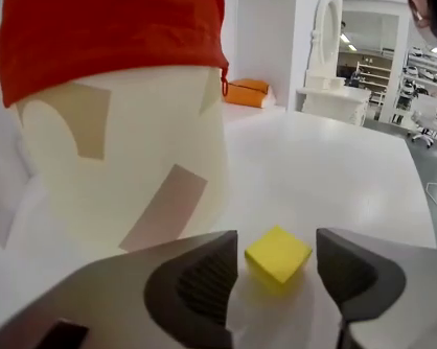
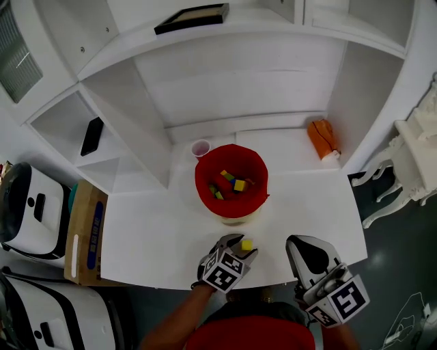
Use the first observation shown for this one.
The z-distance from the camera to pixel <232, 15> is 38.1 cm.
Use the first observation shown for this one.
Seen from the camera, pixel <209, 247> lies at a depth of 7.3 cm.
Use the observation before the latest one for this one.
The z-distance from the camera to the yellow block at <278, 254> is 8.4 cm.
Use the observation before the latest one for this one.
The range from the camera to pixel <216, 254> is 7.3 cm.
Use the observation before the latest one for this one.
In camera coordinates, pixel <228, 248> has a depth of 8.4 cm.
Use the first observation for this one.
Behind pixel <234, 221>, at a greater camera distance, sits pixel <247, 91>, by 26.0 cm.
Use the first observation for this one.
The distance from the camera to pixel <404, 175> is 13.1 cm.
